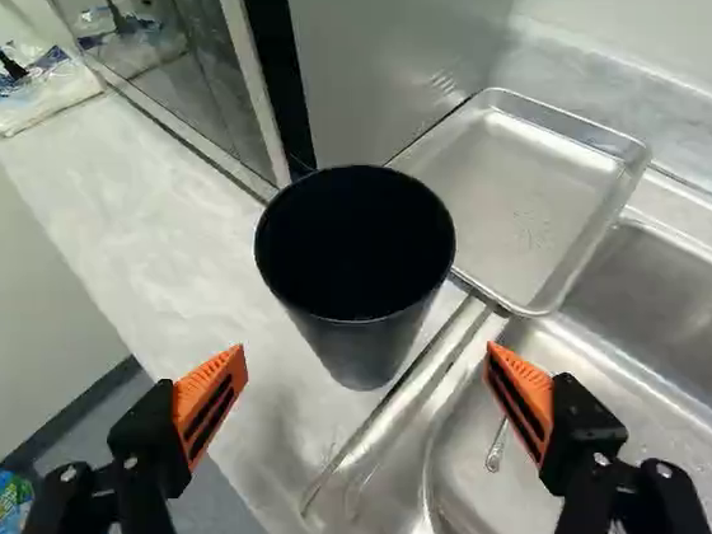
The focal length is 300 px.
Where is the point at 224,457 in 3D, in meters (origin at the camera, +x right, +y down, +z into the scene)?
(-0.104, 0.151, 0.233)

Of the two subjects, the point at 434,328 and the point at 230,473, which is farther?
the point at 434,328

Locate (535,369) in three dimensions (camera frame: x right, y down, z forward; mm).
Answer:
(89, 51, 144)

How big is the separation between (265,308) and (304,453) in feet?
0.442

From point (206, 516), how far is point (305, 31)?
1.181 m

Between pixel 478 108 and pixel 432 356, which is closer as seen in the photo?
pixel 432 356

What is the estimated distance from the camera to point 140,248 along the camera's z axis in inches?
13.59

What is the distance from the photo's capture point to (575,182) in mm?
375

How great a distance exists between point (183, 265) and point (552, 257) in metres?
0.389

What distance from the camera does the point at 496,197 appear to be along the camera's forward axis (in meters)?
0.366

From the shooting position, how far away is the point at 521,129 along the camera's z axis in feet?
1.445

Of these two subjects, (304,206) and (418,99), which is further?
(418,99)

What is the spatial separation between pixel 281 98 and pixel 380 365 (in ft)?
0.610

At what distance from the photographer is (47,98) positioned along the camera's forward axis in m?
0.476

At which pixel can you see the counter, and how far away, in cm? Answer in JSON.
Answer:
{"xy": [135, 206], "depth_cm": 37.9}

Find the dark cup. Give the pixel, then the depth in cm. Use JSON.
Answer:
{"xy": [370, 343], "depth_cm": 13.4}

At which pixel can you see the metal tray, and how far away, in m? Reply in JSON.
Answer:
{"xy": [529, 192], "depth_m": 0.369}

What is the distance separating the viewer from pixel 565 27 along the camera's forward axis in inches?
15.72

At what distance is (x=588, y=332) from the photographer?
44.8 centimetres

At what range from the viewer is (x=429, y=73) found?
325mm
